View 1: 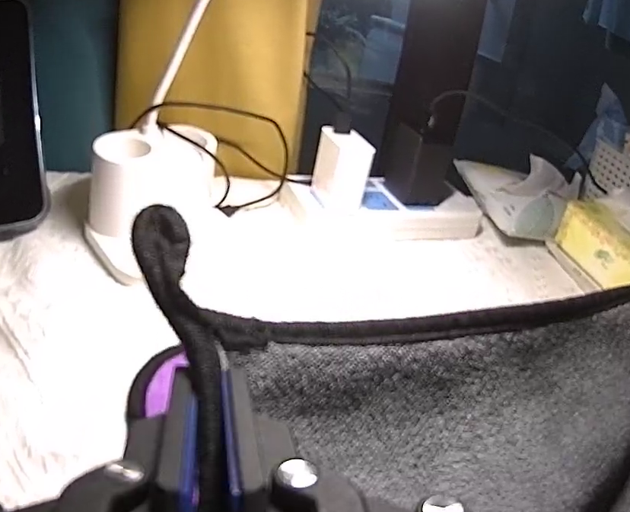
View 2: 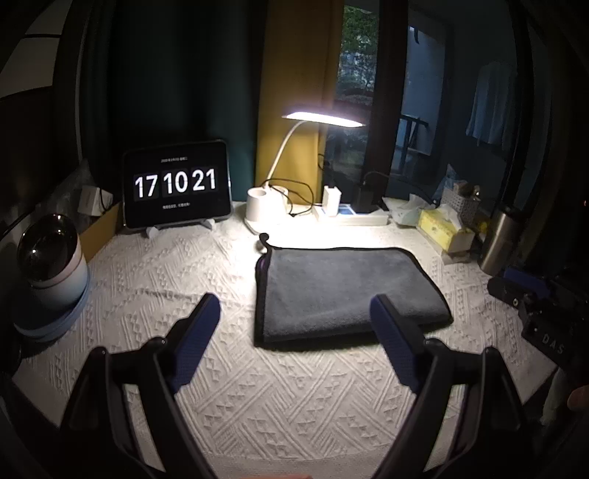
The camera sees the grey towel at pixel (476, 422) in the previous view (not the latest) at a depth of 14.7 centimeters.
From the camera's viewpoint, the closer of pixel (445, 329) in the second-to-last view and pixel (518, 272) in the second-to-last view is pixel (445, 329) in the second-to-last view.
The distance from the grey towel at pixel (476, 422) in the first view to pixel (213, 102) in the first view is 29.8 centimeters.
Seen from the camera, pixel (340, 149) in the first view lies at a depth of 34.3 centimeters.
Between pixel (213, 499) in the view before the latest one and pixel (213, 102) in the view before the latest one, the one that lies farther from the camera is pixel (213, 102) in the view before the latest one.
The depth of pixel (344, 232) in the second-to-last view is 37.9 centimeters.
